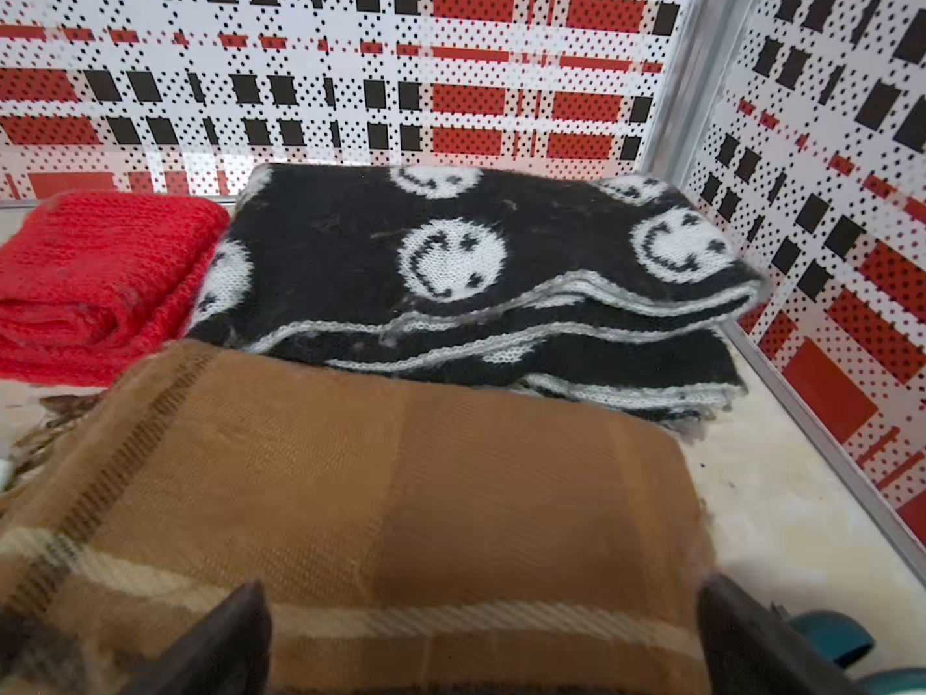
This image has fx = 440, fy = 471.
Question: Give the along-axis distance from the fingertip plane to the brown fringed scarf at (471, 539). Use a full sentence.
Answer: Only counting the approach direction, the brown fringed scarf at (471, 539) is forward of the fingertip plane by 46 millimetres.

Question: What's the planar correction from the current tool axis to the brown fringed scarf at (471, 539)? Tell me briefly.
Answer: Go 2 millimetres to the left and 26 millimetres down.

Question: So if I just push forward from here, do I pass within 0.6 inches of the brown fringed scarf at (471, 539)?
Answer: no

